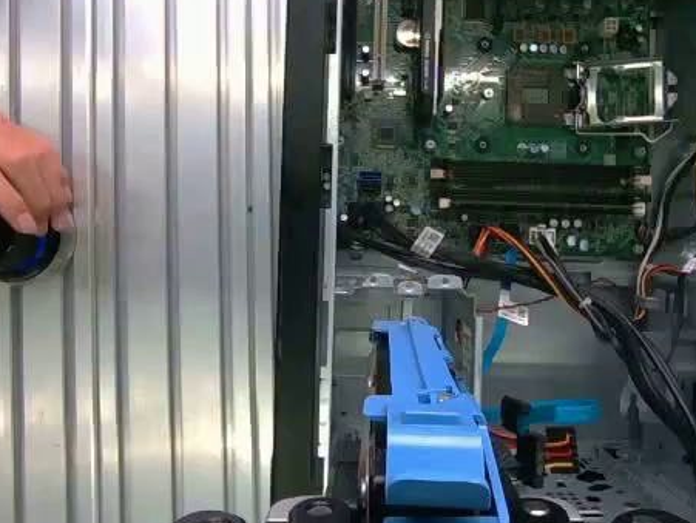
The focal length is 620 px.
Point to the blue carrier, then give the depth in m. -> column 431, row 449, 0.11 m
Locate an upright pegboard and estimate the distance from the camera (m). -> I don't see any upright pegboard in this image.
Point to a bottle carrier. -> This photo doesn't show any bottle carrier.
